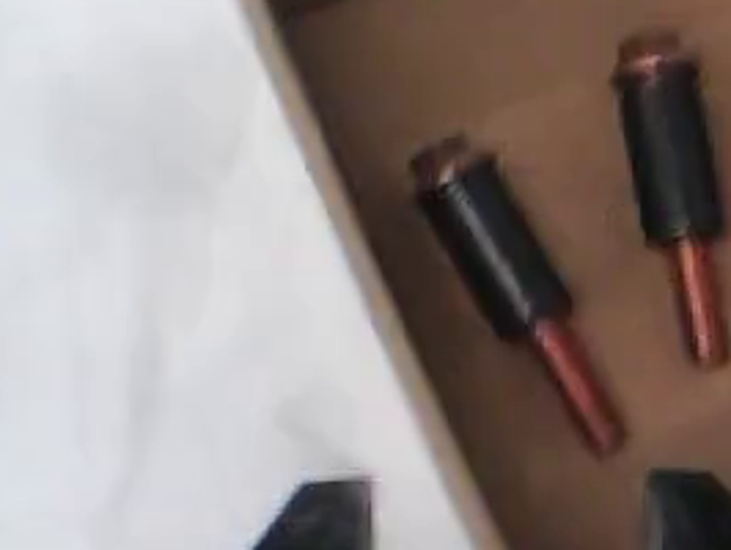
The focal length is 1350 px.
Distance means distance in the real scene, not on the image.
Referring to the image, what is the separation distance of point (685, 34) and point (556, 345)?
0.079 m

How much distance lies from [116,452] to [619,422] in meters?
0.104

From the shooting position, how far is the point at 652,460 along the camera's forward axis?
11.07 inches

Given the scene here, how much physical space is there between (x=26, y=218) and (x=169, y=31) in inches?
2.02

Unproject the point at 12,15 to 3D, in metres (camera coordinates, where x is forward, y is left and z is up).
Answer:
(0.309, 0.078, 0.058)

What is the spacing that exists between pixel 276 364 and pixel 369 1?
0.085 m

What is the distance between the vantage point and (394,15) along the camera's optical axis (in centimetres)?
30.5

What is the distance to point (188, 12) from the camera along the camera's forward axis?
1.009 ft

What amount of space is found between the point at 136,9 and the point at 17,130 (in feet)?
0.122

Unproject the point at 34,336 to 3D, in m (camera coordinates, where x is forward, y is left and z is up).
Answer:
(0.294, 0.069, -0.013)

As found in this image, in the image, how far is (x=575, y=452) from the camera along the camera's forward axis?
0.927 ft

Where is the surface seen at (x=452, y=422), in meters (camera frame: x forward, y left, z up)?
(0.286, -0.018, -0.031)

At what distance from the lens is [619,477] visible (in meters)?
0.281

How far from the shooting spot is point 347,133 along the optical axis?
299 mm

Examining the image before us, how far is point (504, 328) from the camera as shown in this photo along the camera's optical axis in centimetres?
28.1

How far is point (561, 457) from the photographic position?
282mm

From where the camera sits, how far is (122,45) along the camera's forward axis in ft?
1.006
